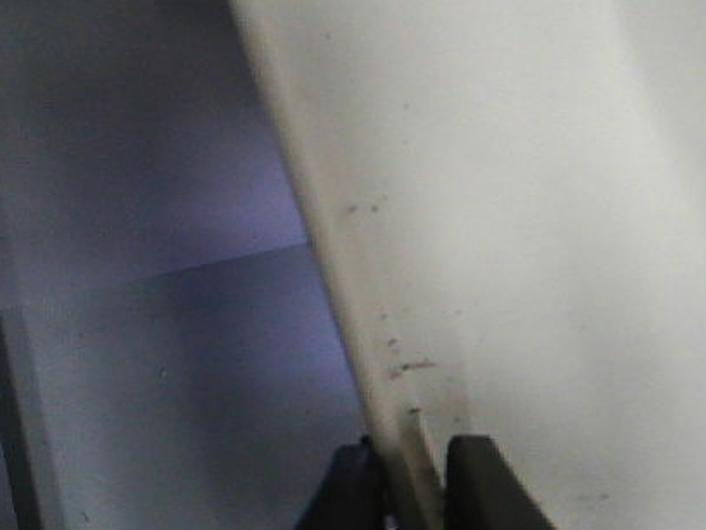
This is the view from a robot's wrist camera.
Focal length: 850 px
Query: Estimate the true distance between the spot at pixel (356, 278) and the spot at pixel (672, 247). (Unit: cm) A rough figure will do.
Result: 5
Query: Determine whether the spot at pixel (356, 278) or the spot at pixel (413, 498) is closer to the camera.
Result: spot at pixel (413, 498)
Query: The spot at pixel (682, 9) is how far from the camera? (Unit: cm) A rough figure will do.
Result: 14
